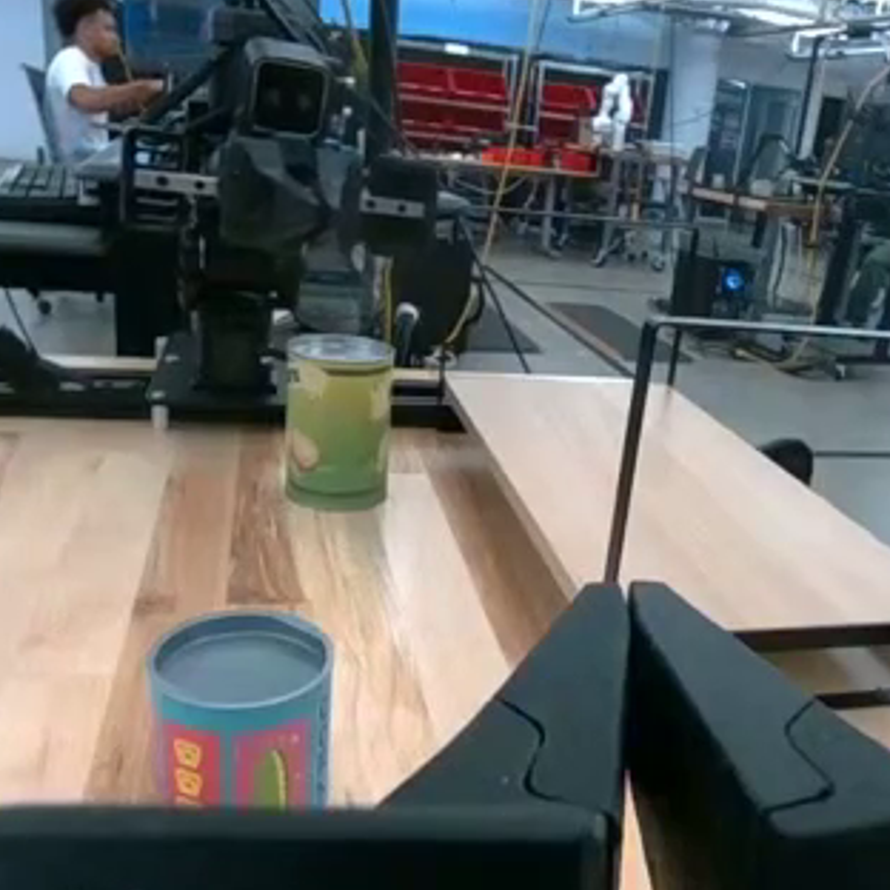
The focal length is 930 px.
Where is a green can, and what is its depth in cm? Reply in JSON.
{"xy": [340, 366], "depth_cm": 56.5}
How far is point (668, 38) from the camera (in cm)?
443.0
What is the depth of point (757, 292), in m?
4.61
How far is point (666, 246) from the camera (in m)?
4.75
